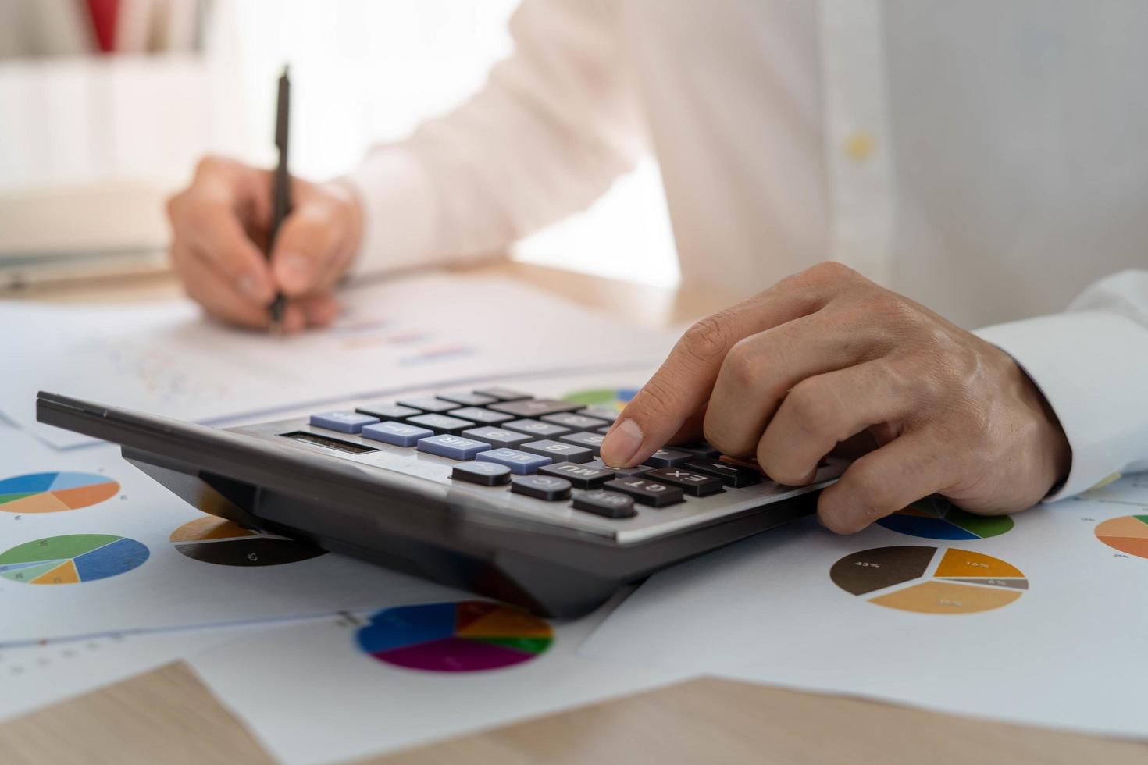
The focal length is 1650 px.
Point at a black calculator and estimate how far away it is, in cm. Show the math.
Pixel: (461, 489)
Edge pixels: (37, 414), (806, 512)
Span in pixels = √((806 - 37)² + (512 - 414)²) = 775 px
True span ≈ 19.9 cm
Distance from the camera = focal length × true span / span in pixels = 1650 × 19.9 / 775 = 42.4 cm
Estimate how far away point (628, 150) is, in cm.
95.4
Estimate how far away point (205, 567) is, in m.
0.44
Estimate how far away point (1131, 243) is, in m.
0.65
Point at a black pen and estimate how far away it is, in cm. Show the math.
Pixel: (279, 187)
Edge pixels: (275, 332), (283, 65)
Span in pixels = √((283 - 275)² + (332 - 65)²) = 267 px
True span ≈ 11.4 cm
Distance from the camera = focal length × true span / span in pixels = 1650 × 11.4 / 267 = 70.4 cm
